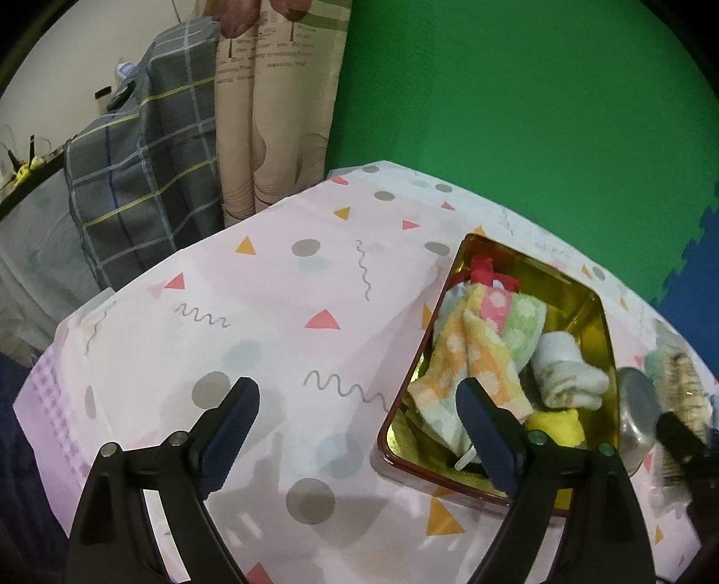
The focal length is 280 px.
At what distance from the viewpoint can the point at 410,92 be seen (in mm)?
408

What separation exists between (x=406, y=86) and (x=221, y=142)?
1.168 ft

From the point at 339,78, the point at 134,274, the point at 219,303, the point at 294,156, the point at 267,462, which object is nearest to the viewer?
the point at 267,462

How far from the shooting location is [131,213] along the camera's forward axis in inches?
16.98

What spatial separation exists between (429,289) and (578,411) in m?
0.180

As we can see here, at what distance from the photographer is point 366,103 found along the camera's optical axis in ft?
1.558

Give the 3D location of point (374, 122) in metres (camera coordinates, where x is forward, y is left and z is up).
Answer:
(0.491, -0.035, 0.385)

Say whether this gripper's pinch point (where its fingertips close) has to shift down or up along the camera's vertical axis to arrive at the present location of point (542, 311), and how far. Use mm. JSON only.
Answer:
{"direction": "up", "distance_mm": 31}

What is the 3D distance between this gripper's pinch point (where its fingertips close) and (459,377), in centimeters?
6.9

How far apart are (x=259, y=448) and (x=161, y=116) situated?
0.673 metres

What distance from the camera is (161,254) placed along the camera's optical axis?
52.5cm

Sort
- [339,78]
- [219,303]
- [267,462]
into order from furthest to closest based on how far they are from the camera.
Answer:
[339,78] > [219,303] > [267,462]

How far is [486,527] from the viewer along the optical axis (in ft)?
0.412

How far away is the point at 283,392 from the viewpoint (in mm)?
186

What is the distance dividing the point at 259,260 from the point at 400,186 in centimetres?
27.7

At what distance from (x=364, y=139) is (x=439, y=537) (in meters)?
0.653

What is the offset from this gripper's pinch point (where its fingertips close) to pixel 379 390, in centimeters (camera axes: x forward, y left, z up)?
(6.2, -1.6, -2.6)

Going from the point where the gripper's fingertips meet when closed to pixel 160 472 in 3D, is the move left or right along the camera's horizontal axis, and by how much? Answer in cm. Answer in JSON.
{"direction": "left", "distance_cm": 5.5}

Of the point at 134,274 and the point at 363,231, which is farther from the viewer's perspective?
the point at 134,274

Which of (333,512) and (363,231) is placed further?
(363,231)

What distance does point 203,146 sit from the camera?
0.522 m

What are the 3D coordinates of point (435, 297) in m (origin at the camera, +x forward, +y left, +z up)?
(0.259, -0.074, 0.007)

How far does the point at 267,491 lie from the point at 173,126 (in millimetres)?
704

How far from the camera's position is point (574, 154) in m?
0.292

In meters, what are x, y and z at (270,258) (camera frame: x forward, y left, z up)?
(0.283, 0.093, 0.051)

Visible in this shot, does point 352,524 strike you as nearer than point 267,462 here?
Yes

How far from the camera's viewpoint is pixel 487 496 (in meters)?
0.108
